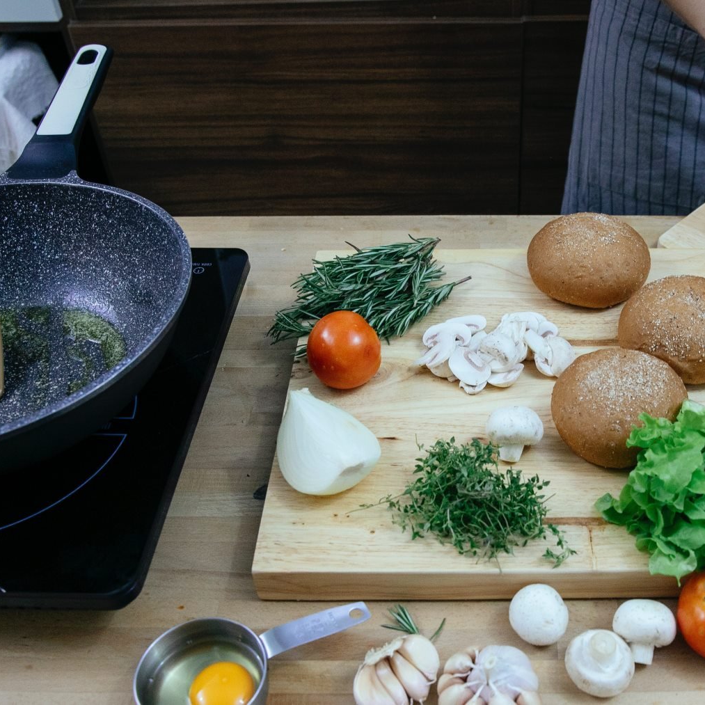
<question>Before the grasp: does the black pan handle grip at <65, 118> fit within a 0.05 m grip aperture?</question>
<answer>Yes.</answer>
